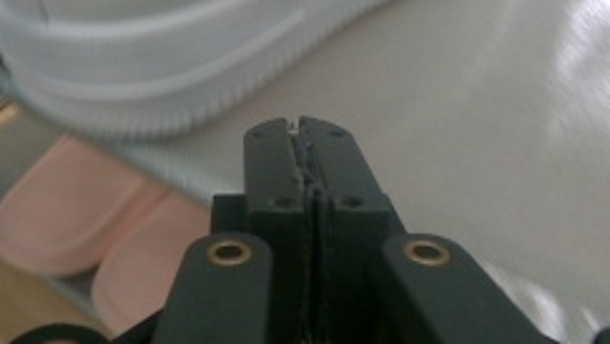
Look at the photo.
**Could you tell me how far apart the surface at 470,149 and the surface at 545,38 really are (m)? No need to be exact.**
0.07 m

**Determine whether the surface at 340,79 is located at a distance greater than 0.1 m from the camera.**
yes

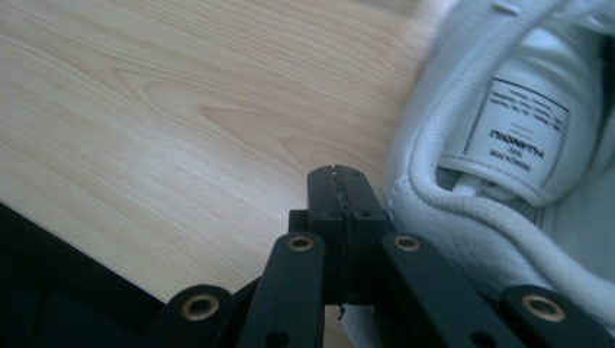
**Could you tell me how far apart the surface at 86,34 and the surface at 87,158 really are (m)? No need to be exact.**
0.11 m

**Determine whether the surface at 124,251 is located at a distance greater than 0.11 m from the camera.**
yes

